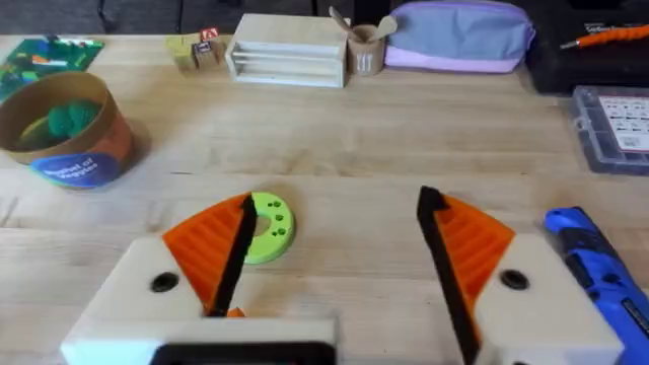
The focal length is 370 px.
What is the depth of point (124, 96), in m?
0.61
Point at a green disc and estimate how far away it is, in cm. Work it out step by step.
Position in the image: (269, 244)
Edge pixels: (267, 261), (275, 196)
Size in the image = sqrt((275 - 267)**2 + (261 - 196)**2) = 65 px
Real size ~ 8.1 cm
Distance from the camera = focal length * real size / size in the image = 370 * 8.1 / 65 = 46.1 cm
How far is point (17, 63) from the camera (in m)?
0.66
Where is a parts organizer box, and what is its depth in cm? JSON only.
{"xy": [611, 107], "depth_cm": 50.2}
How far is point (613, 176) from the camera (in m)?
0.48
